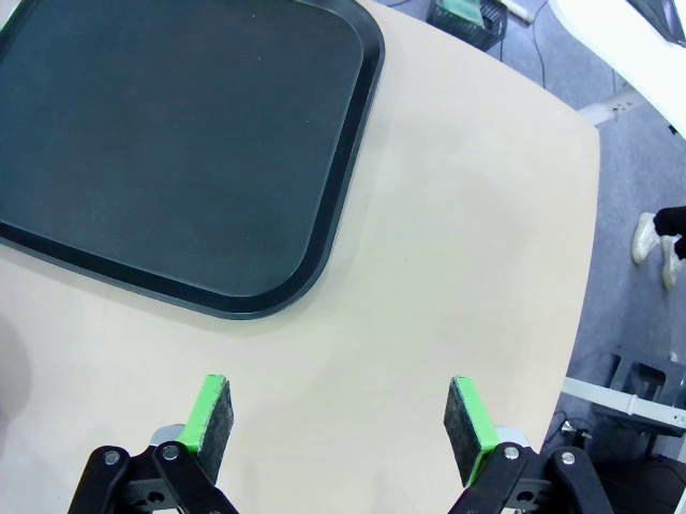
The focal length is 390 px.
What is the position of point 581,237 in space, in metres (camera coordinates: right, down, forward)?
(0.231, -0.028, 0.329)

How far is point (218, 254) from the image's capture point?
0.811 ft

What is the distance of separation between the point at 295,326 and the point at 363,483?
0.139 metres

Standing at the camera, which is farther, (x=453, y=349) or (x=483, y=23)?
(x=483, y=23)

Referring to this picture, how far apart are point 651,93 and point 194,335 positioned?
2.059 ft

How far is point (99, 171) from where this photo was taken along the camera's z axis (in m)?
0.228

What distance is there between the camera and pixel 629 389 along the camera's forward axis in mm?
1289

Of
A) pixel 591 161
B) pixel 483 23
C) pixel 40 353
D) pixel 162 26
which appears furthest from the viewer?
pixel 483 23

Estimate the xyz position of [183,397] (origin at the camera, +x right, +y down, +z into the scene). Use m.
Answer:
(-0.112, 0.092, 0.241)

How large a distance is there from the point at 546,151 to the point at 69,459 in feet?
1.607

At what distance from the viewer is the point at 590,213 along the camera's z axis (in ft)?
1.092

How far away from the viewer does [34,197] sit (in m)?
0.214

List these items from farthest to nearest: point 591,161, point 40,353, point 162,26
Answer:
point 591,161
point 162,26
point 40,353

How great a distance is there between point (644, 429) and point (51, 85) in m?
2.013

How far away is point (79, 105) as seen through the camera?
223mm

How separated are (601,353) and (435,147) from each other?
155.5 centimetres

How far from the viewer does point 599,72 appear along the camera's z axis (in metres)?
1.442

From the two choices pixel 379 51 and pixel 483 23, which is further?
pixel 483 23

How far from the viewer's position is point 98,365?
22.7 centimetres

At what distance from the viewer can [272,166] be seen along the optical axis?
257 mm

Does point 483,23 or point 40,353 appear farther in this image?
point 483,23

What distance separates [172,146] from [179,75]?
0.057 meters

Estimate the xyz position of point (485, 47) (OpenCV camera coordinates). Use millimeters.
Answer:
(550, -855, 1280)
